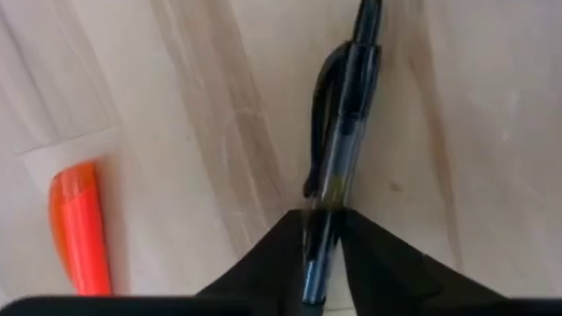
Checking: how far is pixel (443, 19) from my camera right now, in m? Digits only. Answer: 0.085
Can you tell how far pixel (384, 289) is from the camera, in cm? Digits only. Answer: 7.2
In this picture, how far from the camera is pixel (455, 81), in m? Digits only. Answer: 0.088
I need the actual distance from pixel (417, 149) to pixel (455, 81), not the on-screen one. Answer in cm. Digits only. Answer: 2.0
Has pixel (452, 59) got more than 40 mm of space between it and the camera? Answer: Yep.
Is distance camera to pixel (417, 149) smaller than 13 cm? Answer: Yep.
